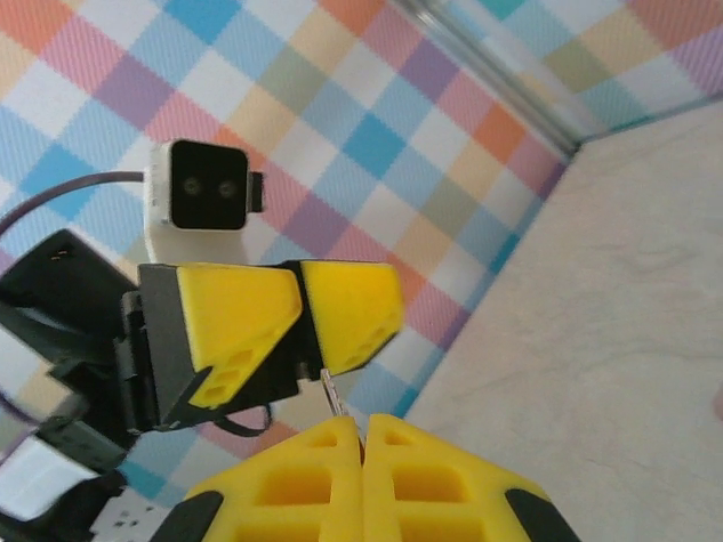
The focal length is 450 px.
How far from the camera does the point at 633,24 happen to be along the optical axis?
1.954ft

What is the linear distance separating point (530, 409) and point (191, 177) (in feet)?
1.51

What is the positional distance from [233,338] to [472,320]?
2.126ft

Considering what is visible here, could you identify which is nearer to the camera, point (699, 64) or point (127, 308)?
point (127, 308)

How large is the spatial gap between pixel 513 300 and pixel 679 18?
410 millimetres

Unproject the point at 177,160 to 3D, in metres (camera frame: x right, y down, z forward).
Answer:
(-0.084, -0.051, 0.203)

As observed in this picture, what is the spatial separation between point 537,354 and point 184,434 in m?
0.55

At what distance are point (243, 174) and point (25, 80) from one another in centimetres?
64.8

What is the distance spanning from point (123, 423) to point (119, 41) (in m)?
0.64

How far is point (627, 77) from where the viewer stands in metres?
0.67

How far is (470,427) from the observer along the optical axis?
0.59 metres

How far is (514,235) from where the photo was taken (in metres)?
0.86

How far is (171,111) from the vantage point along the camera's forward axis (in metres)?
0.70

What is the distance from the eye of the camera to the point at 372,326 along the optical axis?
0.19 m

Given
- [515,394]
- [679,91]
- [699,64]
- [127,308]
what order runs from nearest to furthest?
[127,308]
[515,394]
[699,64]
[679,91]

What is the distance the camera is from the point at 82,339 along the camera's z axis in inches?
9.33

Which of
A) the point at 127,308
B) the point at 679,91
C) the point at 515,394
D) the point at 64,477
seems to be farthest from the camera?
the point at 679,91

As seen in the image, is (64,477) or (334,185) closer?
(64,477)

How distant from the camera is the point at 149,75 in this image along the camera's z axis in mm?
688

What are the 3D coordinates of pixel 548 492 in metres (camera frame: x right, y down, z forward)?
(0.180, 0.213, 0.431)

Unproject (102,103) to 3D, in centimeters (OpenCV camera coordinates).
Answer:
(-39.6, -25.6, 67.3)

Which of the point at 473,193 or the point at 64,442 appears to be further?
the point at 473,193

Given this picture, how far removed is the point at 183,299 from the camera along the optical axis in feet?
0.47
